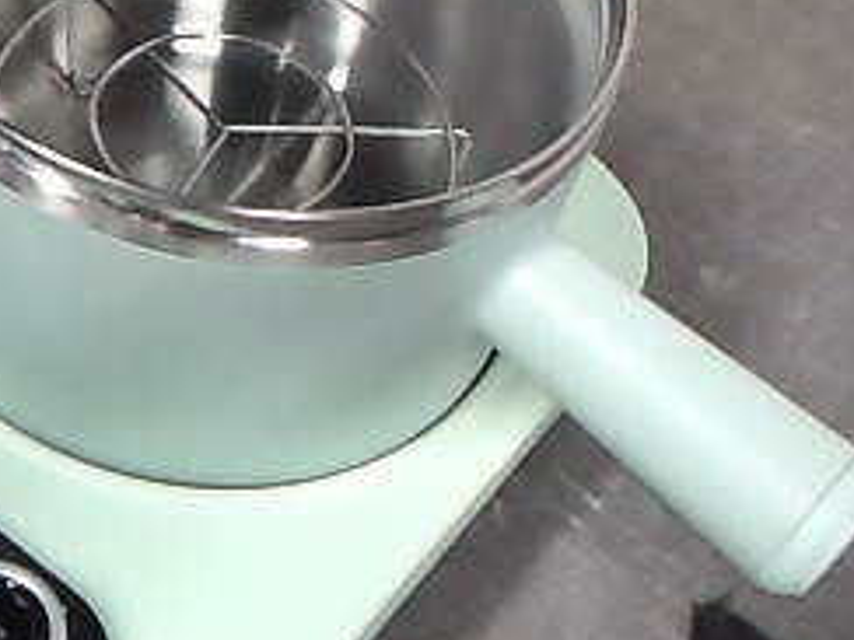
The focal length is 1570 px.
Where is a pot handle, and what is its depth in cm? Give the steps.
Pixel: (764, 480)
Edge pixels: (515, 262), (842, 548)
Apparent size = sqrt((842 - 515)^2 + (548 - 262)^2) = 434 px
Real size: about 8.0 cm
Distance = focal length * real size / apparent size = 1570 * 8.0 / 434 = 28.9 cm
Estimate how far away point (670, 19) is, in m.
0.553
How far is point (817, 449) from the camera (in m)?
0.292
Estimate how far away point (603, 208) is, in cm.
41.1
